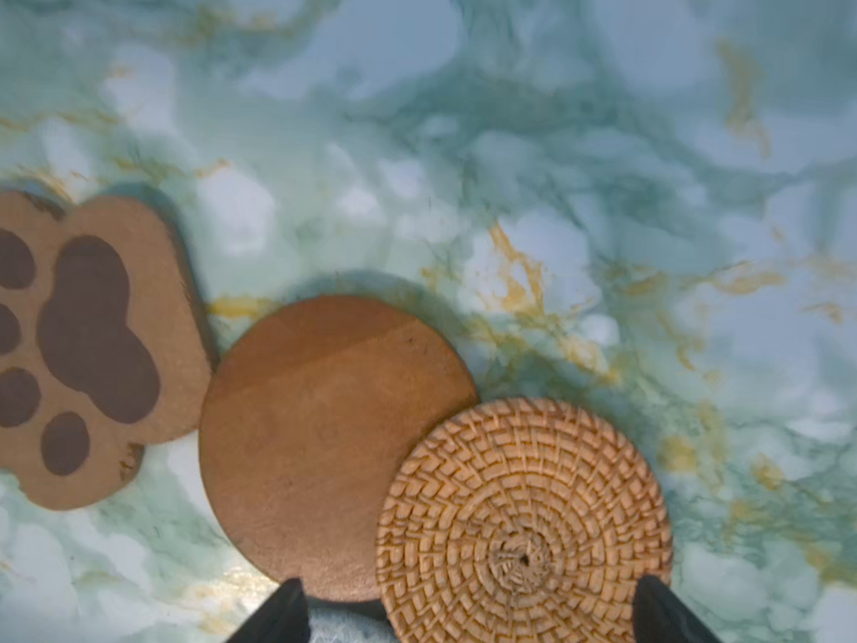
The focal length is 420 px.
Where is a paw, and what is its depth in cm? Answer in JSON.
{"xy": [52, 336], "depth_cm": 16.6}
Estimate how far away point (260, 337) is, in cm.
15.7
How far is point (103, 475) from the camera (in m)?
0.169
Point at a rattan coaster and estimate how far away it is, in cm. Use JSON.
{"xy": [525, 520], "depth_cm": 15.5}
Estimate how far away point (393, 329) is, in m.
0.155
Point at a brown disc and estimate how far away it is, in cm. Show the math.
Pixel: (338, 380)
Endpoints: (255, 564), (388, 305)
Size in pixels = sqrt((388 - 255)**2 + (564 - 305)**2) = 291 px
Real size ~ 10.8 cm
Distance = focal length * real size / size in pixels = 420 * 10.8 / 291 = 15.6 cm
